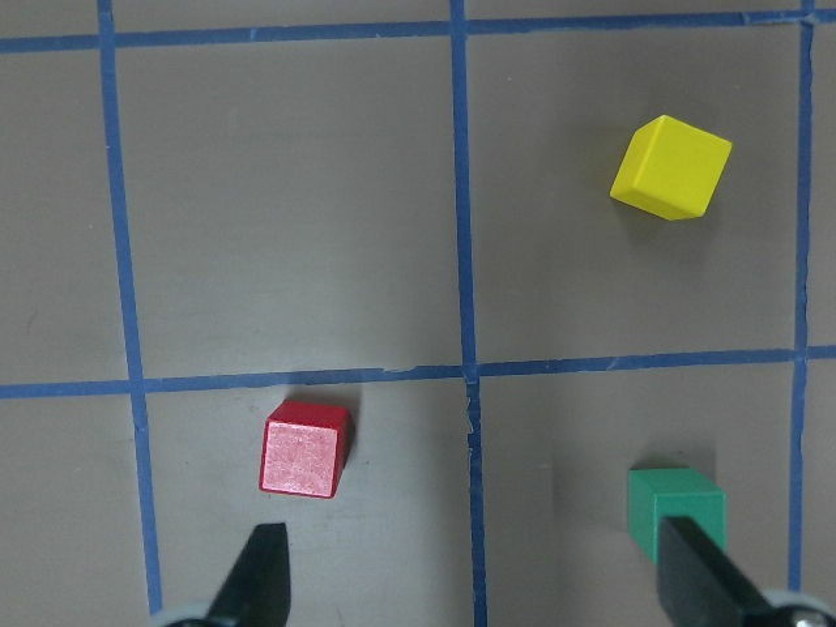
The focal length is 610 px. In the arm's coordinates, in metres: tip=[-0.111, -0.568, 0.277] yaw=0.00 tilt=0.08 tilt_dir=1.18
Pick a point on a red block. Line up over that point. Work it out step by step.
Red block: pixel (306, 436)
Going straight down, the gripper lands at: (430, 381)
Gap right in the picture ≈ -0.082 m
Gap up in the picture ≈ -0.026 m
Picture right, in the arm's axes = (cos(yaw), sin(yaw)) = (cos(0.00), sin(0.00)) = (1.000, 0.000)
Picture up, in the arm's axes = (-sin(yaw), cos(yaw)) = (0.000, 1.000)
Move = gap right × picture right + gap up × picture up = -0.082 × (1.000, 0.000) + (-0.026) × (0.000, 1.000) = (-0.082, -0.026) m
Goal = tip + move = (-0.111, -0.568) + (-0.082, -0.026) = (-0.193, -0.594) m
Length of the move = √((-0.082)² + (-0.026)²) = 0.086 m
Lined up before moving (within 0.02 m)? 0.086 ≥ 0.02, so no
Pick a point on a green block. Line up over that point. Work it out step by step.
Green block: pixel (662, 493)
Going straight down, the gripper lands at: (430, 381)
Gap right in the picture ≈ 0.150 m
Gap up in the picture ≈ -0.072 m
Picture right, in the arm's axes = (cos(yaw), sin(yaw)) = (cos(0.00), sin(0.00)) = (1.000, 0.000)
Picture up, in the arm's axes = (-sin(yaw), cos(yaw)) = (0.000, 1.000)
Move = gap right × picture right + gap up × picture up = 0.150 × (1.000, 0.000) + (-0.072) × (0.000, 1.000) = (0.150, -0.072) m
Goal = tip + move = (-0.111, -0.568) + (0.150, -0.072) = (0.039, -0.640) m
Length of the move = √(0.150² + (-0.072)²) = 0.166 m
Lined up before moving (within 0.02 m)? 0.166 ≥ 0.02, so no
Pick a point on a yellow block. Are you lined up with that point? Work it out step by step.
Yellow block: pixel (674, 162)
Going straight down, the gripper lands at: (430, 381)
Gap right in the picture ≈ 0.153 m
Gap up in the picture ≈ 0.141 m
Picture right, in the arm's axes = (cos(yaw), sin(yaw)) = (cos(0.00), sin(0.00)) = (1.000, 0.000)
Picture up, in the arm's axes = (-sin(yaw), cos(yaw)) = (0.000, 1.000)
Move = gap right × picture right + gap up × picture up = 0.153 × (1.000, 0.000) + 0.141 × (0.000, 1.000) = (0.153, 0.141) m
Goal = tip + move = (-0.111, -0.568) + (0.153, 0.141) = (0.042, -0.427) m
Length of the move = √(0.153² + 0.141²) = 0.208 m
Lined up (within 0.02 m)? 0.208 ≥ 0.02, so no
